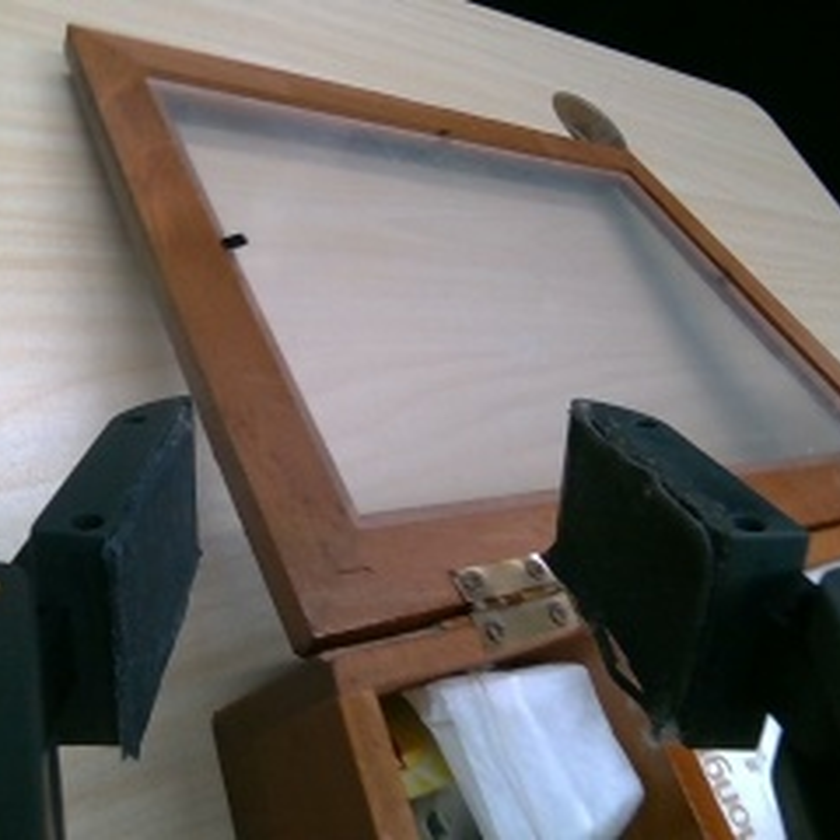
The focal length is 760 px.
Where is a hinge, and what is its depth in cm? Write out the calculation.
Position in the image: (512, 589)
Edges: (504, 562), (531, 642)
Apparent span = sqrt((531 - 504)^2 + (642 - 562)^2) = 84 px
Physical span: about 1.5 cm
Distance = focal length * physical span / apparent span = 760 * 1.5 / 84 = 13.6 cm
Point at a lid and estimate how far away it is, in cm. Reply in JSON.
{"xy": [439, 271], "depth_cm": 26.4}
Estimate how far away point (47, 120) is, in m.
0.22
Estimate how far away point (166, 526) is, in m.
0.08
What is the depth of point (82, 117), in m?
0.22
